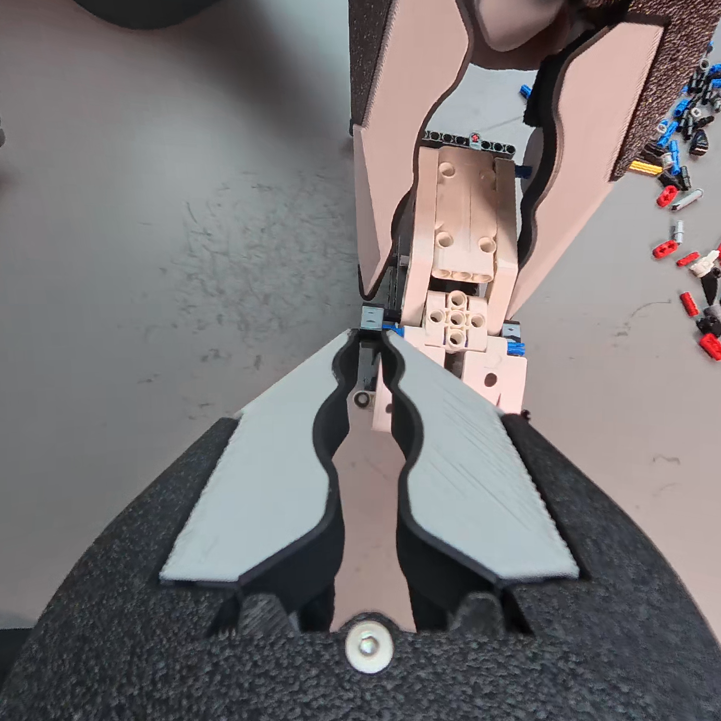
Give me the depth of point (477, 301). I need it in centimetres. 16.3 centimetres
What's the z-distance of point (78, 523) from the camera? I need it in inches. 8.0 inches
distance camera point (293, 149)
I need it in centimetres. 26.2 centimetres
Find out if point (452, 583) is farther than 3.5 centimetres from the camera yes
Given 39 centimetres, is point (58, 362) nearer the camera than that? yes
